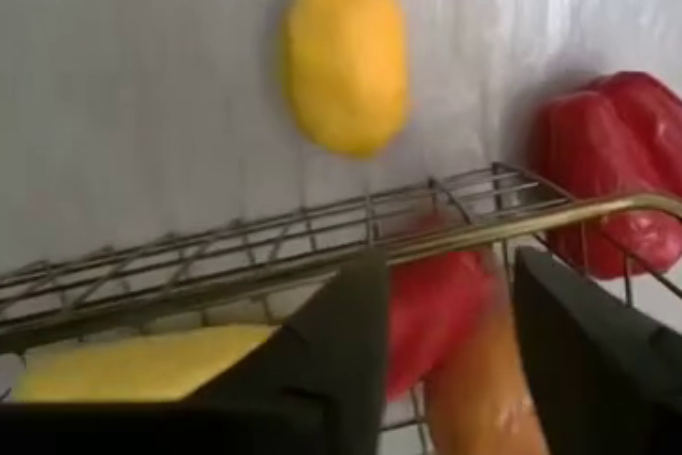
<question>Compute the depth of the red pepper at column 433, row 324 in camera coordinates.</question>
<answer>Approx. 23.2cm.</answer>
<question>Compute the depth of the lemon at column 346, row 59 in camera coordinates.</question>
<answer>Approx. 21.0cm.</answer>
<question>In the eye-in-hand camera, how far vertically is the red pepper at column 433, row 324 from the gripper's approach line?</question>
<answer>8.0cm down.</answer>
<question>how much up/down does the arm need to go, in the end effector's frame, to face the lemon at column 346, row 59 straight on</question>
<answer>1.8cm up.</answer>
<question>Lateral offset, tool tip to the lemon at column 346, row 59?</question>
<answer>2.5cm left.</answer>
